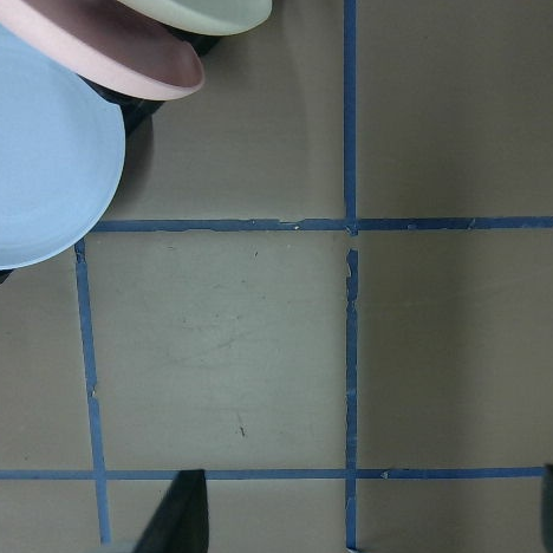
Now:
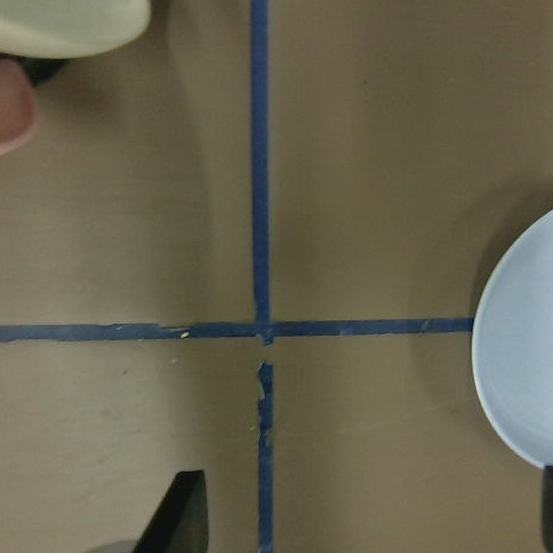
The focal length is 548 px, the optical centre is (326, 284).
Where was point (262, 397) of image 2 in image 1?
[350, 275]
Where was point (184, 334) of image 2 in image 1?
[296, 227]
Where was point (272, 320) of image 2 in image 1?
[357, 218]
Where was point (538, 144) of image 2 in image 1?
out of view
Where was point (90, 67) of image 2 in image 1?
[235, 42]
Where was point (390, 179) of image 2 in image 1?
[444, 110]
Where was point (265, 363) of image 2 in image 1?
[352, 249]
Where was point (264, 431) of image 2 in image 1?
[350, 301]
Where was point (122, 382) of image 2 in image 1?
[254, 260]
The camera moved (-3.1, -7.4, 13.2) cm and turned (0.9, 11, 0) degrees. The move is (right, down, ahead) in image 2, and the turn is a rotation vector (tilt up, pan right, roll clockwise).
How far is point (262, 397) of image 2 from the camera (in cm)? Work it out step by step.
Match in image 1: (350, 275)
Lens distortion: small
Without the rotation = (350, 275) rotated by (-0.9, -11, 0) degrees = (244, 284)
Parallax in y = 284 - 397 = -113 px
Pixels from centre = 284 - 284 = 0 px
Depth = (focal length × move down - pixels from centre × move ahead) / parallax = (548 × (-7.4) - 0 × 13.2) / (-113) = (-4055.2 - 0) / (-113) = -4055.2 / (-113) = 35.9 cm
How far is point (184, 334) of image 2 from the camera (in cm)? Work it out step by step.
Match in image 1: (296, 227)
Lens distortion: small
Without the rotation = (296, 227) rotated by (-0.9, -11, 0) degrees = (188, 234)
Parallax in y = 234 - 334 = -100 px
Pixels from centre = 234 - 284 = -50 px
Depth = (focal length × move down - pixels from centre × move ahead) / parallax = (548 × (-7.4) - (-50) × 13.2) / (-100) = (-4055.2 - (-660)) / (-100) = -3395.2 / (-100) = 34.0 cm
